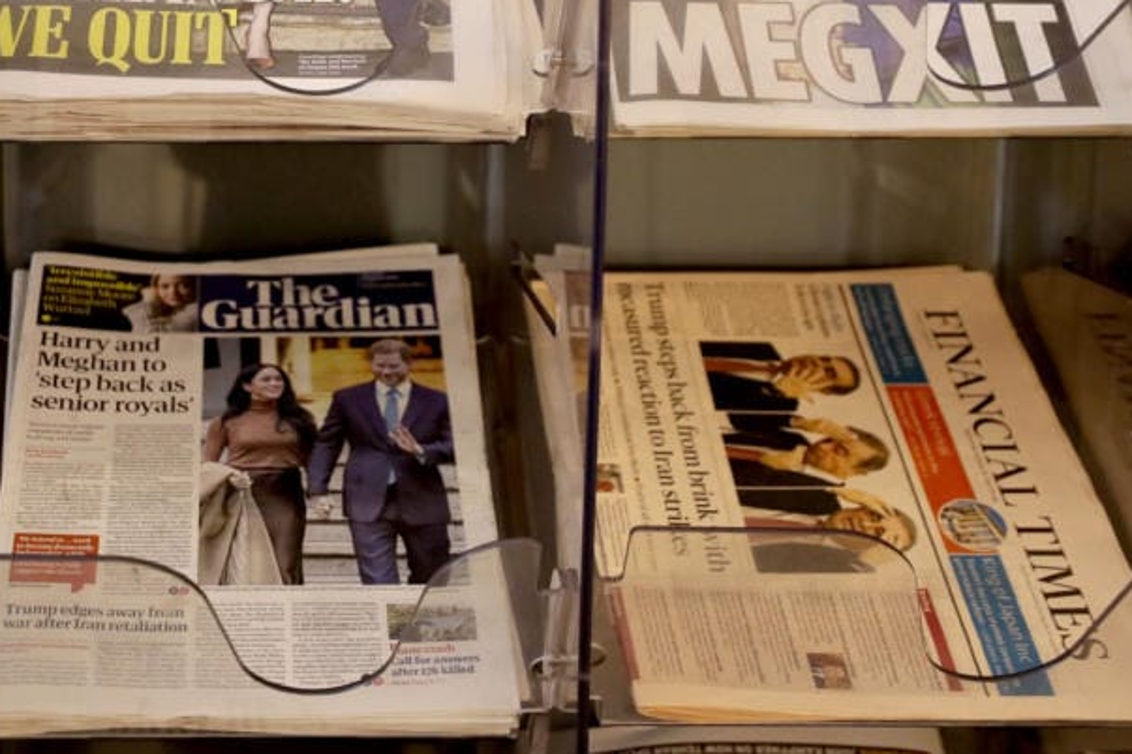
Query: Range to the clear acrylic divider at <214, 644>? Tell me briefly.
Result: The clear acrylic divider at <214, 644> sits about 1.25 m away.
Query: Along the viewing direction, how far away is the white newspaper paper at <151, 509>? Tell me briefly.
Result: That's 1.37 m.
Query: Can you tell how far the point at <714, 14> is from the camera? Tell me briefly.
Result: Roughly 1.28 m.
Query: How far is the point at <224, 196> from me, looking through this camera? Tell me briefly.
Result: Roughly 1.55 m from the viewpoint.
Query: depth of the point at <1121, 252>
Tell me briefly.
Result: About 1.51 m from the camera.
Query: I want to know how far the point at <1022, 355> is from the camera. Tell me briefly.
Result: 1.48 m or so.
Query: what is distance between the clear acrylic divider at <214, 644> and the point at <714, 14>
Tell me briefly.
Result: Somewhere around 0.44 m.
